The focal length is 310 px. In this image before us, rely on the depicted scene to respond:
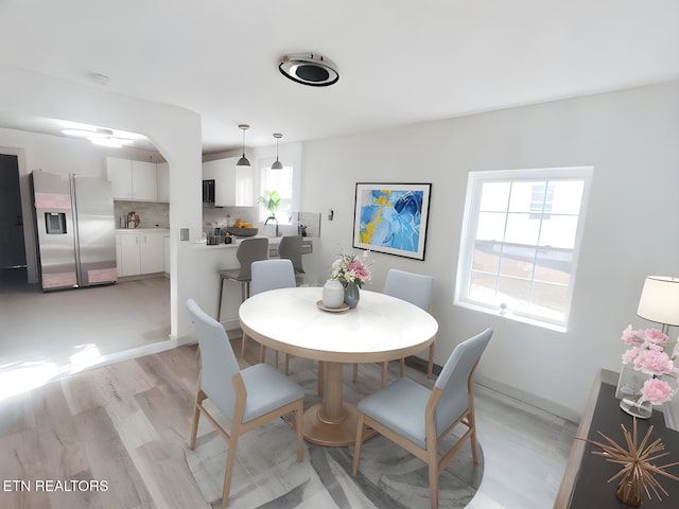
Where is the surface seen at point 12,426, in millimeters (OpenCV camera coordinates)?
(-2088, 1100, 2008)

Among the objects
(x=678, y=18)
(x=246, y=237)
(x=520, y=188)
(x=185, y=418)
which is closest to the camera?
(x=678, y=18)

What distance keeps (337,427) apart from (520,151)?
249cm

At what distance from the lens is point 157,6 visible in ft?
4.63

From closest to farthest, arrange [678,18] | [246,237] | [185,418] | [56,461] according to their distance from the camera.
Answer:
[678,18] < [56,461] < [185,418] < [246,237]

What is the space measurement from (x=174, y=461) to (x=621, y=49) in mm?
3232

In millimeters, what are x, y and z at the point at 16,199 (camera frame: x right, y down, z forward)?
(-5525, -935, 5383)

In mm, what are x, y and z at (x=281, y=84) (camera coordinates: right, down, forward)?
(-414, -1220, 2254)

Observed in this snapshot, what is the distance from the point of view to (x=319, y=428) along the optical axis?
213 cm

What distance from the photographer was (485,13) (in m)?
1.34

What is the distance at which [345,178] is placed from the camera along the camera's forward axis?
381 centimetres

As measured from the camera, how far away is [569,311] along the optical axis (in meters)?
2.34

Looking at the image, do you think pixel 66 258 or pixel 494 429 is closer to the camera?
pixel 494 429

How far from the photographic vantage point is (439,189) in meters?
2.98

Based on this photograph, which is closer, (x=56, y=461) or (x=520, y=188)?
(x=56, y=461)

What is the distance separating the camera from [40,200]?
4562 mm

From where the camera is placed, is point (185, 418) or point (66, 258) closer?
point (185, 418)

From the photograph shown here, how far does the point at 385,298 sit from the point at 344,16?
6.24 ft

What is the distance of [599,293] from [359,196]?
2.35 m

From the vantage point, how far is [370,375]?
9.63 ft

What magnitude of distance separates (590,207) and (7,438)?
405cm

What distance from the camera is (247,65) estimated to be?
1.96 m

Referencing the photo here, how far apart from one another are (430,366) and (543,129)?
6.97 feet
